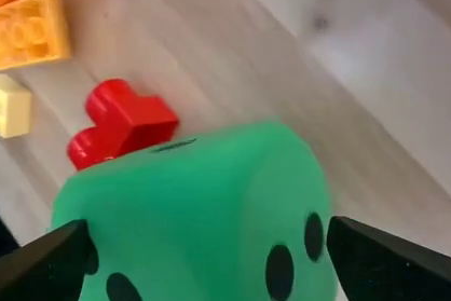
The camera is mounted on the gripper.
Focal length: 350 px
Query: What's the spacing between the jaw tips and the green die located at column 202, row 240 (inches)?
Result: 0.9
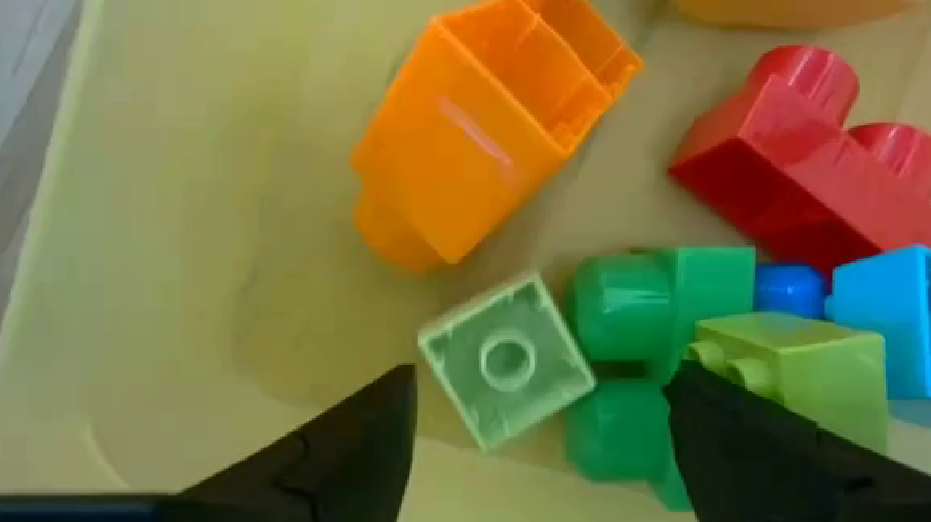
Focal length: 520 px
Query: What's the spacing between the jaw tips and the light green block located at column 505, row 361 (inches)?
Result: 0.6
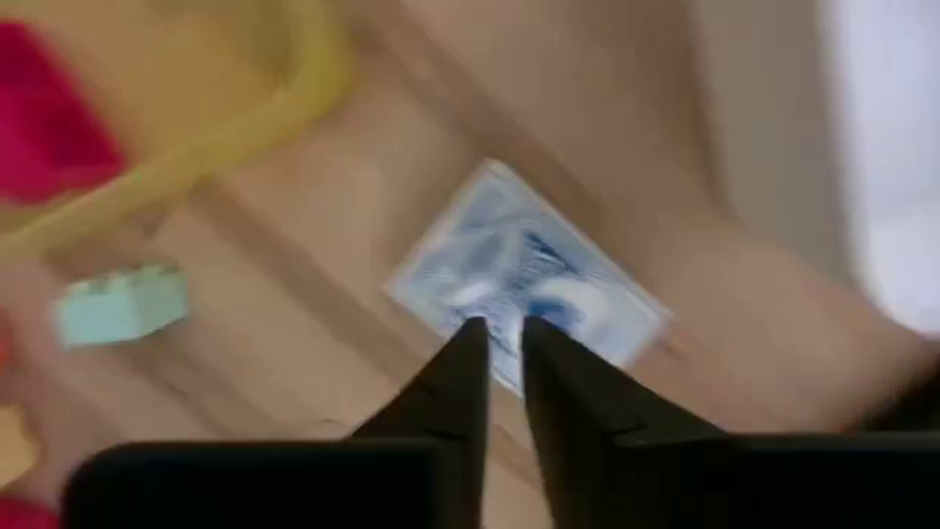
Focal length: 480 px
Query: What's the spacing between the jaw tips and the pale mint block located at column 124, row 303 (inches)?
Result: 6.7
